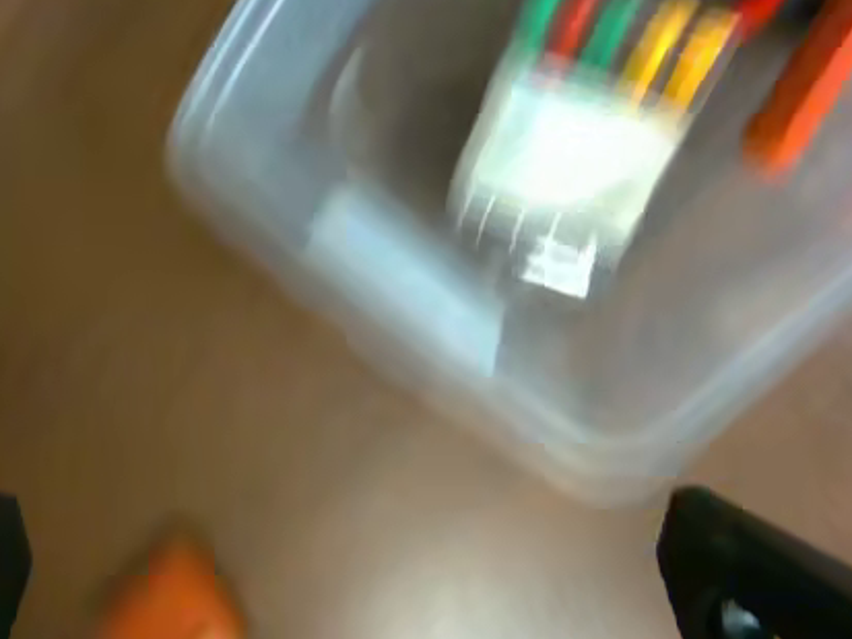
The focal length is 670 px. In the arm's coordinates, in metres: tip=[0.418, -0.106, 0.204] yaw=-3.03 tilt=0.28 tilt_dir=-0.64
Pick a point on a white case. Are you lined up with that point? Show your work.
White case: at (564, 153)
Spot straight below the gripper: (446, 244)
Error right in the image ~ 0.042 m
Error up in the image ~ 0.043 m
Image right, in the arm's axes = (cos(yaw), sin(yaw)) = (cos(-3.03), sin(-3.03)) = (-0.994, -0.111)
Image up, in the arm's axes = (-sin(yaw), cos(yaw)) = (0.111, -0.994)
Move = error right * image right + error up * image up = 0.042 * (-0.994, -0.111) + 0.043 * (0.111, -0.994) = (-0.037, -0.047) m
Goal = tip + move = (0.418, -0.106) + (-0.037, -0.047) = (0.381, -0.153) m
Length of the move = sqrt((-0.037)**2 + (-0.047)**2) = 0.060 m
Lined up (within 0.02 m)? 0.060 >= 0.02, so no
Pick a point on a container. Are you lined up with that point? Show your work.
Container: at (368, 287)
Spot straight below the gripper: (446, 244)
Error right in the image ~ -0.035 m
Error up in the image ~ -0.022 m
Image right, in the arm's axes = (cos(yaw), sin(yaw)) = (cos(-3.03), sin(-3.03)) = (-0.994, -0.111)
Image up, in the arm's axes = (-sin(yaw), cos(yaw)) = (0.111, -0.994)
Move = error right * image right + error up * image up = -0.035 * (-0.994, -0.111) + (-0.022) * (0.111, -0.994) = (0.032, 0.026) m
Goal = tip + move = (0.418, -0.106) + (0.032, 0.026) = (0.450, -0.080) m
Length of the move = sqrt(0.032**2 + 0.026**2) = 0.041 m
Lined up (within 0.02 m)? 0.041 >= 0.02, so no
